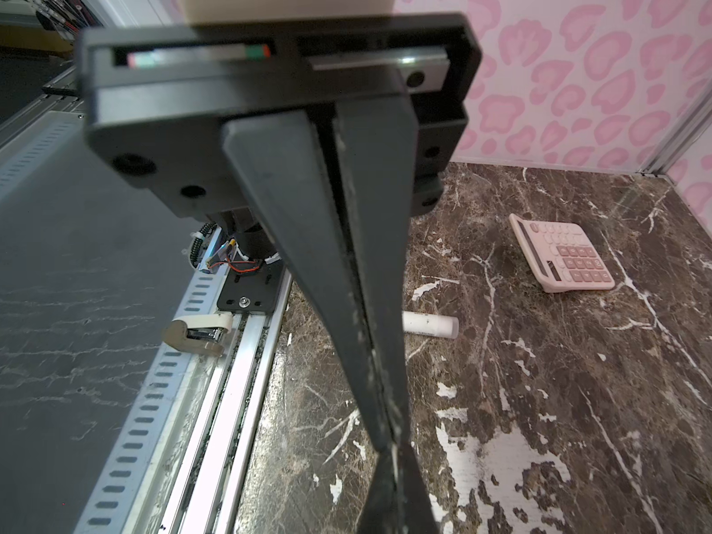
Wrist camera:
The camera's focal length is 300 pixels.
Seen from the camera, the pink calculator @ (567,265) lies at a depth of 437 mm.
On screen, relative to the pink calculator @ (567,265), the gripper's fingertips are lower.
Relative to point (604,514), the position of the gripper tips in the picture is higher.
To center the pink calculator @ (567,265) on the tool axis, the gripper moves 257 mm to the right and 107 mm down.
